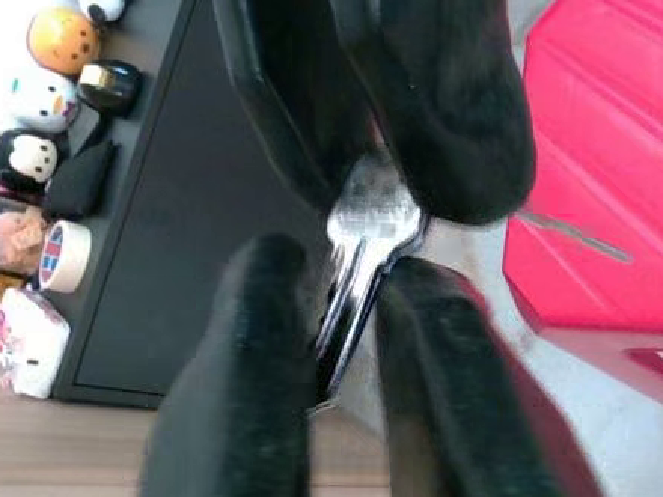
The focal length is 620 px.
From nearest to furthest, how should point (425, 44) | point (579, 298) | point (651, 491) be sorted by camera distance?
1. point (425, 44)
2. point (579, 298)
3. point (651, 491)

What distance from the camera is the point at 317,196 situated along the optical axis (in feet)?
0.329

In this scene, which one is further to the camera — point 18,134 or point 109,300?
point 18,134

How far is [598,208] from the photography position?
0.379 m

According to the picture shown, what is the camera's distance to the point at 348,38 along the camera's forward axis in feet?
0.227

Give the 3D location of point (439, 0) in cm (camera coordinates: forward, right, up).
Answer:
(6.9, 1.2, 2.8)

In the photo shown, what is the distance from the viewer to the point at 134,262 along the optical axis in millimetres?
767

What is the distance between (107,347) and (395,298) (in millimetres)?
740

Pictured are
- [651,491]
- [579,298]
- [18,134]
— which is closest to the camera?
[579,298]

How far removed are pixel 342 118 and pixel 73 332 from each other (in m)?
0.730

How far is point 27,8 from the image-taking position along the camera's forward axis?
0.995 meters

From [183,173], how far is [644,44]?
1.843 ft

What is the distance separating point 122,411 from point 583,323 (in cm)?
60.8

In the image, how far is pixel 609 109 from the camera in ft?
1.277

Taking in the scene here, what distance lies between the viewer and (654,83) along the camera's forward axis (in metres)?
0.371

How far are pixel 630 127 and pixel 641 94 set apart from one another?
2.1cm

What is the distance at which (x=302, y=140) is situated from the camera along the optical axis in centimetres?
9.4

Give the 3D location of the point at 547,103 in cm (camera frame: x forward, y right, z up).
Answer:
(42.6, 14.9, 10.1)

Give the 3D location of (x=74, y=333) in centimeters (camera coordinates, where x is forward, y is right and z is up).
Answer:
(73.9, -31.9, -10.6)

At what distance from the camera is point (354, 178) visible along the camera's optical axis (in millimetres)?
100

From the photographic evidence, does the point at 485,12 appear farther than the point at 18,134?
No

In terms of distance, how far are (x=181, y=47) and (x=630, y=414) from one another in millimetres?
722
